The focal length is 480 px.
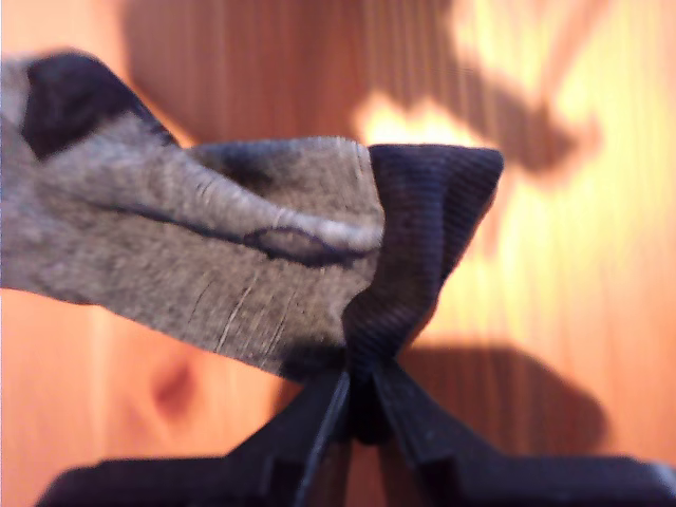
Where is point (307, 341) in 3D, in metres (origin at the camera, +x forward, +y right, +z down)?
(0.139, -0.012, 0.023)

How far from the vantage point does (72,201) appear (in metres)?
0.150

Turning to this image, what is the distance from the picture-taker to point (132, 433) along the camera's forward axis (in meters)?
0.149

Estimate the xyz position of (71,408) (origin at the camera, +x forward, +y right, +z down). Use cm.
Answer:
(15.3, -8.8, 4.6)

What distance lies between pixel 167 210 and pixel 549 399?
120mm

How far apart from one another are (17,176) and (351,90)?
0.111m

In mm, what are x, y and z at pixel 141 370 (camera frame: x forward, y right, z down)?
(149, -65, 33)

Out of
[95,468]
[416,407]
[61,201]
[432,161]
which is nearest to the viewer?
[95,468]

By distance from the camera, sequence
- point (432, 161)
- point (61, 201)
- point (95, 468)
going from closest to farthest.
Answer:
point (95, 468), point (432, 161), point (61, 201)

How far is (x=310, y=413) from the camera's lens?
0.308 feet

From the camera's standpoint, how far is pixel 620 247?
128mm

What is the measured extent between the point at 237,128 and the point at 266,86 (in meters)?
0.016

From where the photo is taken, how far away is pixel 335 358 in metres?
0.136

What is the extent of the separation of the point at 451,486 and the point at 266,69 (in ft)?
0.423

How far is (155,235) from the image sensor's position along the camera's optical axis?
14.5 cm

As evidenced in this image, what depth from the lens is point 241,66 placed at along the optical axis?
0.147m

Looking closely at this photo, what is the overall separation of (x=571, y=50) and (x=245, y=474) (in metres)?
0.134

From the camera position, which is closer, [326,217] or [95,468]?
[95,468]

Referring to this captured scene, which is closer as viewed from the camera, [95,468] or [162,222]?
[95,468]

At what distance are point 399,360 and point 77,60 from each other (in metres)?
0.135

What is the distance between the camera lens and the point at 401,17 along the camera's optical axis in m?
0.140

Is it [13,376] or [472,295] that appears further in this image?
[13,376]

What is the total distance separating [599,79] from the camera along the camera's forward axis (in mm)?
130
